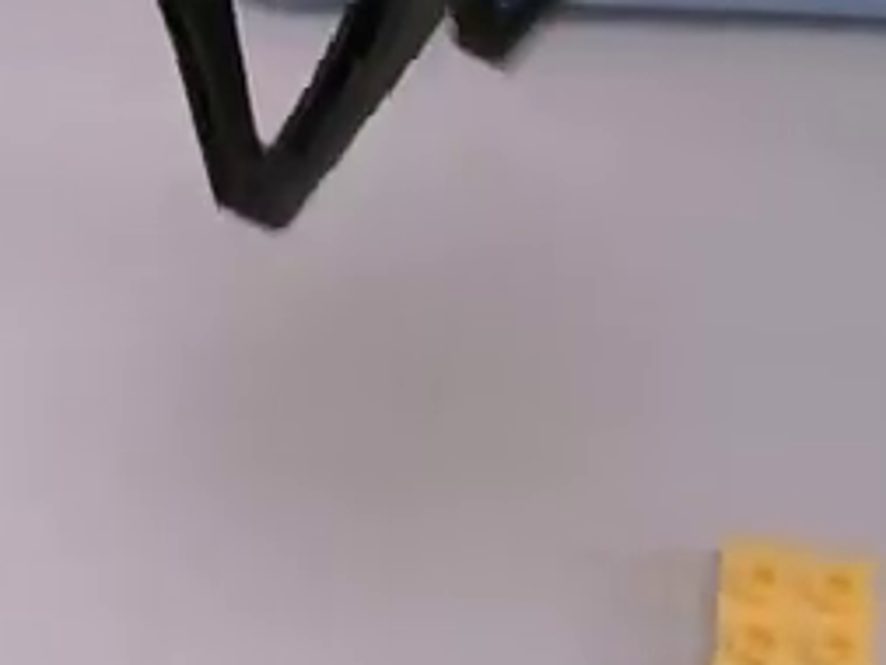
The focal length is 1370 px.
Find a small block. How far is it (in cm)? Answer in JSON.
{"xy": [796, 642], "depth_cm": 29.3}
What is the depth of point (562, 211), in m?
0.432
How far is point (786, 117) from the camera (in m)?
0.452
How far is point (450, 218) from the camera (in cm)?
43.7
